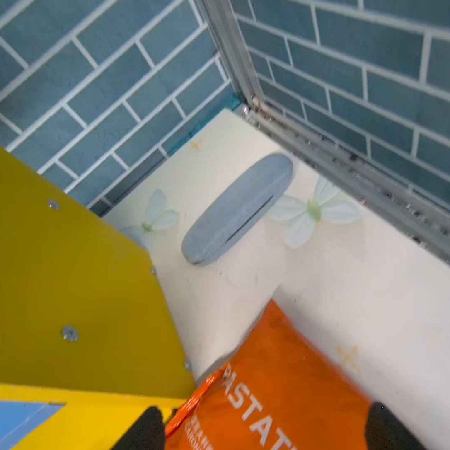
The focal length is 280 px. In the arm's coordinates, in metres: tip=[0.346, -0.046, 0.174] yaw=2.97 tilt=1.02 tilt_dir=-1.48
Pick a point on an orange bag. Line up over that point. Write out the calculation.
Orange bag: pixel (266, 432)
Where the gripper would land: (323, 417)
Error right in the image ≈ -0.041 m
Error up in the image ≈ -0.008 m
Image right, in the arm's axes = (cos(yaw), sin(yaw)) = (cos(2.97), sin(2.97)) = (-0.985, 0.171)
Image up, in the arm's axes = (-sin(yaw), cos(yaw)) = (-0.171, -0.985)
Move = error right × image right + error up × image up = -0.041 × (-0.985, 0.171) + (-0.008) × (-0.171, -0.985) = (0.042, 0.001) m
New position = tip + move = (0.346, -0.046) + (0.042, 0.001) = (0.388, -0.045) m
Distance to move = √(0.042² + 0.001²) = 0.042 m
Lined up before moving (within 0.02 m)? 0.042 ≥ 0.02, so no
